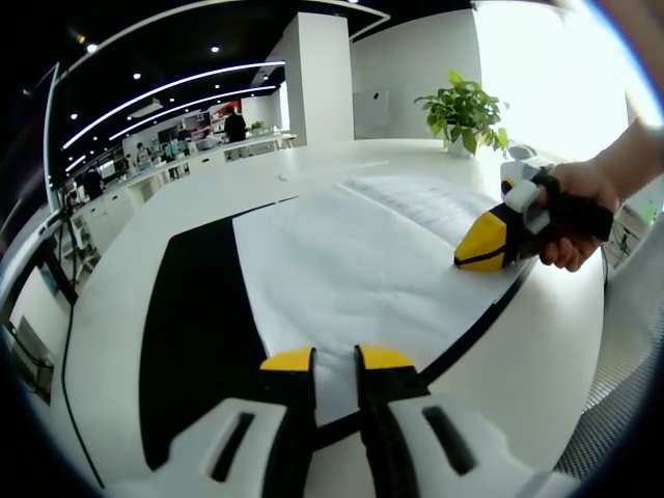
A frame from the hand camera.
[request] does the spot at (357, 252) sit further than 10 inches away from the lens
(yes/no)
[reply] no
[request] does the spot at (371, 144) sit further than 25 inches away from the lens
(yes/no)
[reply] yes
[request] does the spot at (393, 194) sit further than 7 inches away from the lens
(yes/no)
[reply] yes
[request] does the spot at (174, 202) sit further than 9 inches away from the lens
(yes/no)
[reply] yes
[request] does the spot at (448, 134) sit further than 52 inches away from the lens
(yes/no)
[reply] no
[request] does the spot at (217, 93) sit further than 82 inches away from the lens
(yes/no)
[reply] yes
